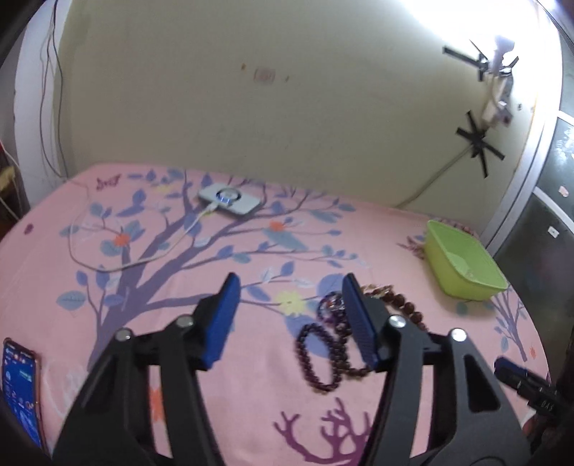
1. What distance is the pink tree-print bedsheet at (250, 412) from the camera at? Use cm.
12.7 centimeters or so.
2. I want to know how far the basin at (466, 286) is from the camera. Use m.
0.246 meters, roughly.
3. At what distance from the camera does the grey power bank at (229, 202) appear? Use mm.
Looks like 334 millimeters.
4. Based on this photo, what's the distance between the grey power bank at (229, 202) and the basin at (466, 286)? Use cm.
Best guess: 39.3 centimeters.
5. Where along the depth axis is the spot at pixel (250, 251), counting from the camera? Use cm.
About 27.9 centimeters from the camera.
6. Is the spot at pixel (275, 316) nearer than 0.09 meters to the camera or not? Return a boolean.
False
